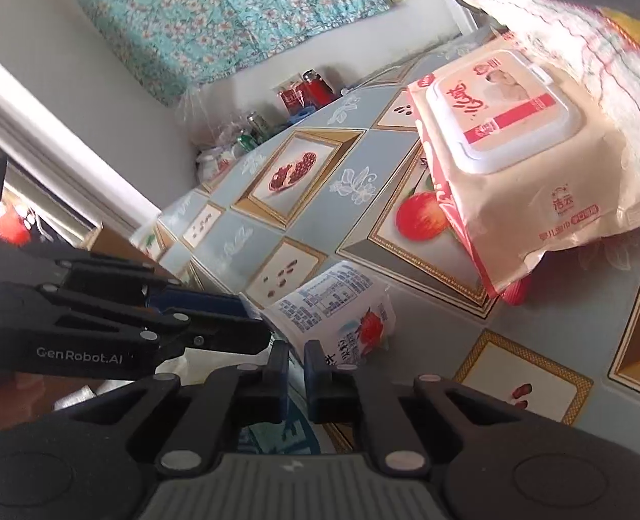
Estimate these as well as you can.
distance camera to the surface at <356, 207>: 30 cm
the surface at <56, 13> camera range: 120 cm
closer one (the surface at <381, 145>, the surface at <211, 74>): the surface at <381, 145>
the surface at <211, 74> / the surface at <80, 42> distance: 69 cm
